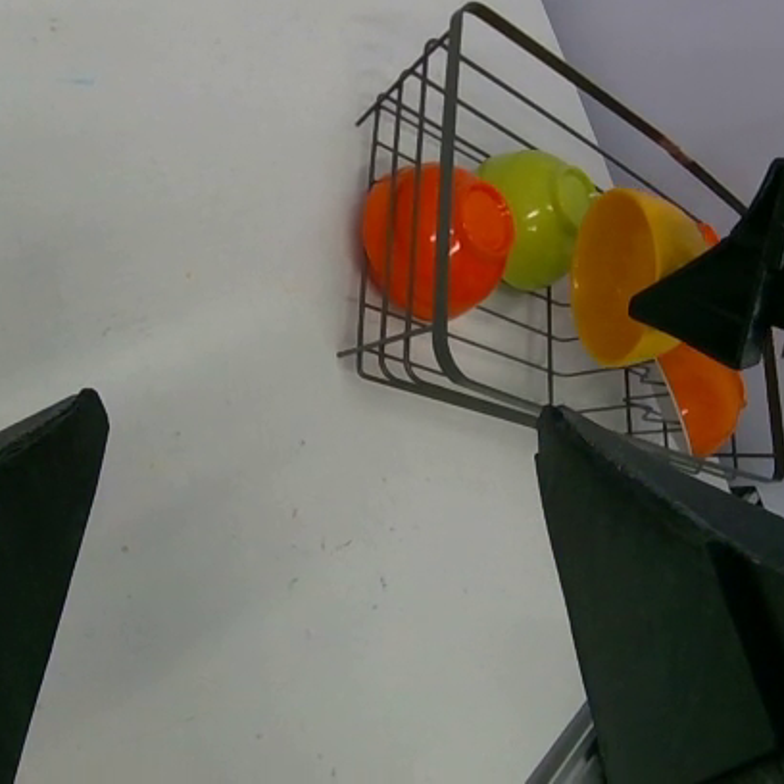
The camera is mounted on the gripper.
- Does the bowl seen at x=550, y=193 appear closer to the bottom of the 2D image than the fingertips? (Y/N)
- N.
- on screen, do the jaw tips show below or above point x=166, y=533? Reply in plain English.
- The jaw tips appear above point x=166, y=533 in the image.
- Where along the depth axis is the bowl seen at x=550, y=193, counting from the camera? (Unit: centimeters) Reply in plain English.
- The depth at the bowl seen at x=550, y=193 is 54.0 centimetres.
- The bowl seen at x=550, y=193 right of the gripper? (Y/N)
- Y
